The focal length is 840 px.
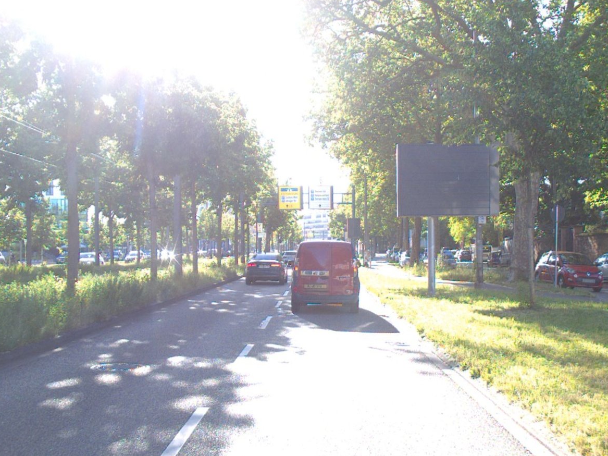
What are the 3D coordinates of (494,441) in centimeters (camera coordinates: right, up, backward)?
(159, -170, -694)

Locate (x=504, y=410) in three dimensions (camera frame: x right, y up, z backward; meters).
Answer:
(2.04, -1.78, -8.47)

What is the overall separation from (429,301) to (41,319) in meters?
12.3

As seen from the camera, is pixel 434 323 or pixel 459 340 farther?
pixel 434 323

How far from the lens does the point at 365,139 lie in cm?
4885

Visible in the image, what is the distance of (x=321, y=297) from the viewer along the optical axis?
67.1 feet

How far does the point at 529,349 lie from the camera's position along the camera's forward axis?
1232 centimetres

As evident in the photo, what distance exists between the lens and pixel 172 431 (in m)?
7.24

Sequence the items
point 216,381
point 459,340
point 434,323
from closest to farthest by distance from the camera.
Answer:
point 216,381 → point 459,340 → point 434,323

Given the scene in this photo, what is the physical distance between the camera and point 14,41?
1820cm

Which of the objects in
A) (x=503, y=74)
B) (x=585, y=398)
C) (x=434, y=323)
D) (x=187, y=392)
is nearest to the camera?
(x=585, y=398)

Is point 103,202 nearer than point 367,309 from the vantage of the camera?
No

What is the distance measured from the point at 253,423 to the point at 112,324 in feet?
33.1

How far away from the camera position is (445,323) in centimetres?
1653

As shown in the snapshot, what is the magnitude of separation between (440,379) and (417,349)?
3516mm

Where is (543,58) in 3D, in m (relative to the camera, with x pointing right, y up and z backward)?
(5.46, 3.69, -19.07)

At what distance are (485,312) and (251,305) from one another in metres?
7.68

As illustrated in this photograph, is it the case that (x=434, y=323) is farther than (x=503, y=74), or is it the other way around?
(x=503, y=74)

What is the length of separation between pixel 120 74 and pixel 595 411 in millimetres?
14658

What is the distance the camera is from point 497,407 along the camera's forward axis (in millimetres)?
8631

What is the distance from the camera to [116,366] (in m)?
11.5

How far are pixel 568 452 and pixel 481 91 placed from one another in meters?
13.9

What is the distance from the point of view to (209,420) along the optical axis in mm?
7859
